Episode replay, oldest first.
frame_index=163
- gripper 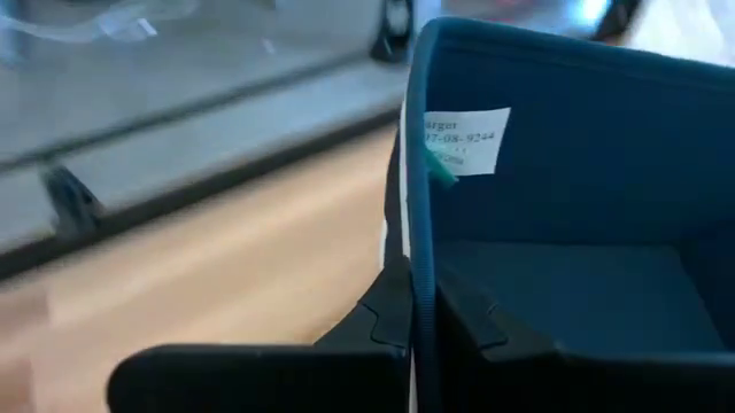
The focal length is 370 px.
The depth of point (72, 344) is 25.5 centimetres.
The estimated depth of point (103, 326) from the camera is 26.2 centimetres.
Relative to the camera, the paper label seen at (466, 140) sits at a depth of 17.4 centimetres.
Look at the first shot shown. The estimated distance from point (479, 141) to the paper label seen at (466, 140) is 0.7 centimetres.
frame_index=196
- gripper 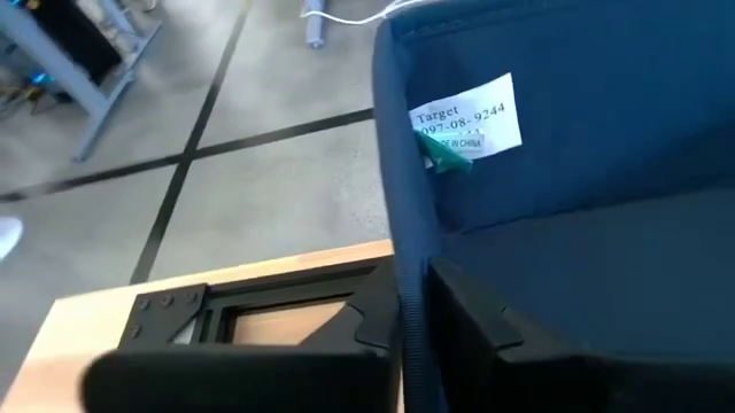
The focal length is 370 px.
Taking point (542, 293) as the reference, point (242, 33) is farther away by 220.2 centimetres.
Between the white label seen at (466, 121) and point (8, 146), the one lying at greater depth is point (8, 146).
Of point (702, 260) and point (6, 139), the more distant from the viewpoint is point (6, 139).
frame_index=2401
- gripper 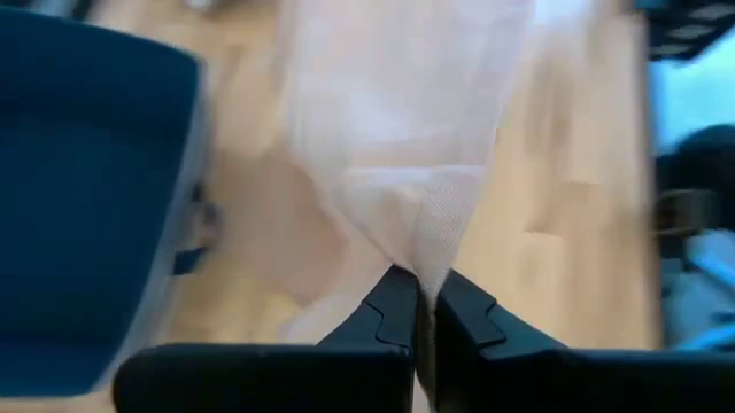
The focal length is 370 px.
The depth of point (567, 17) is 51.2 centimetres.
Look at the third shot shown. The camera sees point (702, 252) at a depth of 37.7 centimetres.
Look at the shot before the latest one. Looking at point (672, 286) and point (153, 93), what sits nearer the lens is point (672, 286).
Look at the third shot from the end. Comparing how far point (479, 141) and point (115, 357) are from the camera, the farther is point (115, 357).
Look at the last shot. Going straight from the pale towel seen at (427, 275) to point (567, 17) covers 57.3 centimetres.
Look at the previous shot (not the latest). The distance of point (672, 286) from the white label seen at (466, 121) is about 14.4 centimetres.
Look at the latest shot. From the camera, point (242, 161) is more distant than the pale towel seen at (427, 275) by 33.9 centimetres.
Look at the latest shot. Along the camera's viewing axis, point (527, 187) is 43.2 centimetres out.
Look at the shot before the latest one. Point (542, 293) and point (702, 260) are 8.8 centimetres apart.
